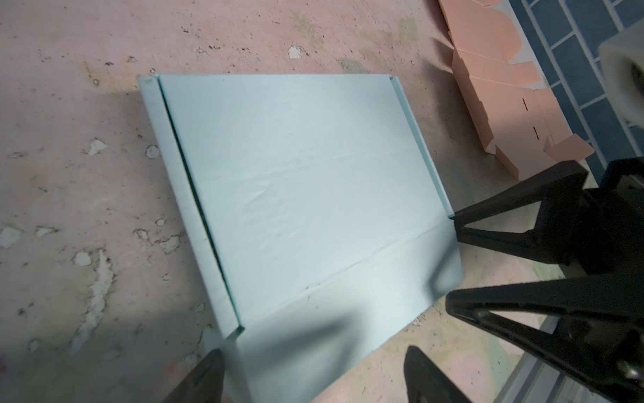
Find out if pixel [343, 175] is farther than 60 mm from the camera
Yes
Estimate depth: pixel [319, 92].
142 mm
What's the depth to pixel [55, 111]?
113 mm
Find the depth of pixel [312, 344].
95 mm
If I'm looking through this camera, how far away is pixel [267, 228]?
99 mm
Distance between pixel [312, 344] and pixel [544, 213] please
169 mm
